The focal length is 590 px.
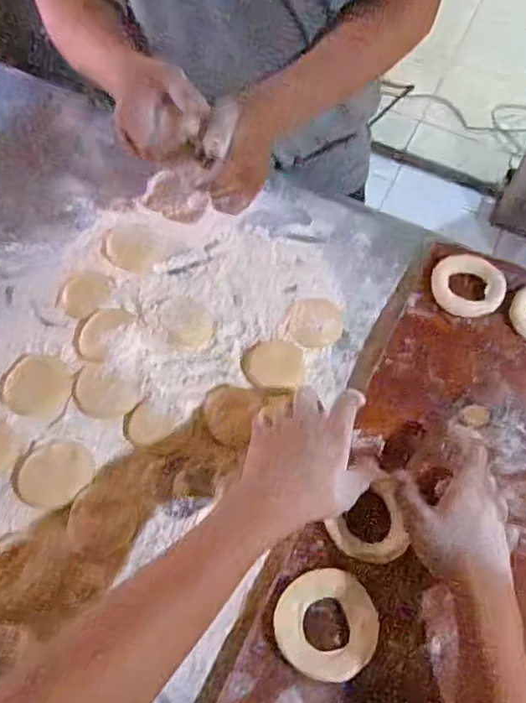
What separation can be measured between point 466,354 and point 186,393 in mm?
302

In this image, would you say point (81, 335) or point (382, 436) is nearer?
point (382, 436)

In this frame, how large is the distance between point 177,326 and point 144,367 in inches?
2.33

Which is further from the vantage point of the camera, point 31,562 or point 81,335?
point 81,335

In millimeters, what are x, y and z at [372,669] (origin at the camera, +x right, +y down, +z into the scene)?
(87, 253, 456)

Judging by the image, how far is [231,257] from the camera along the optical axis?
71.8 cm

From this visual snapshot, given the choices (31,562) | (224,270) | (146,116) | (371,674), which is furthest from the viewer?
(224,270)

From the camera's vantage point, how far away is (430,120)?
2364mm

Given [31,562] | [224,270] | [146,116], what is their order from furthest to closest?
[224,270], [146,116], [31,562]

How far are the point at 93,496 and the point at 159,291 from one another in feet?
0.773

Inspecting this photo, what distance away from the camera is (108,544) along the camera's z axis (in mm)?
533

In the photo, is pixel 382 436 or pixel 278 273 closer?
pixel 382 436

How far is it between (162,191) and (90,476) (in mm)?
379

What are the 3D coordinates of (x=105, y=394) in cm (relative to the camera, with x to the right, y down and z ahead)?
(-15.5, 4.4, 60.6)

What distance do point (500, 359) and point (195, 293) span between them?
1.131ft

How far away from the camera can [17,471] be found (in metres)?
0.572

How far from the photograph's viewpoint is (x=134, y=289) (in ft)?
2.210

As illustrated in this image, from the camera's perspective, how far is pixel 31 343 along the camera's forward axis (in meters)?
0.641

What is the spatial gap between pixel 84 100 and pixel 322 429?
655 millimetres

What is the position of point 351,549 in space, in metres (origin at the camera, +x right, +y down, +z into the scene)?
(0.077, 0.171, 0.501)

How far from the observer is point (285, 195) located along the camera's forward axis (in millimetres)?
774

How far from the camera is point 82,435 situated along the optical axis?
586mm

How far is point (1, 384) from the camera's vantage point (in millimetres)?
617
